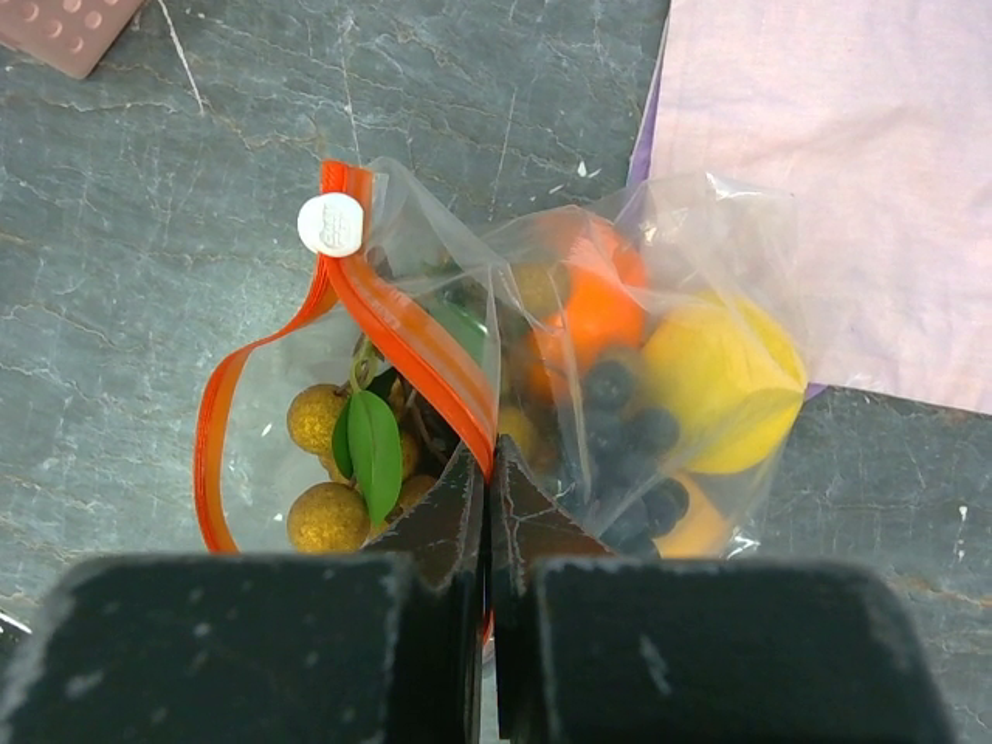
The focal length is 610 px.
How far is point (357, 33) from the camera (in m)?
0.31
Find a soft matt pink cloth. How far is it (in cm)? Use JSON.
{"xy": [853, 104], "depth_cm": 29.9}
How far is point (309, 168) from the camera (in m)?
0.32
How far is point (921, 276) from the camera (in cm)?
31.4
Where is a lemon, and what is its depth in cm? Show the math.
Pixel: (721, 365)
Endpoints: (682, 306), (768, 453)
Apparent size = √((768 - 682)² + (453 - 306)²) = 170 px
Actual size ≈ 8.8 cm
Depth = focal length · actual size / apparent size = 610 · 8.8 / 170 = 31.6 cm
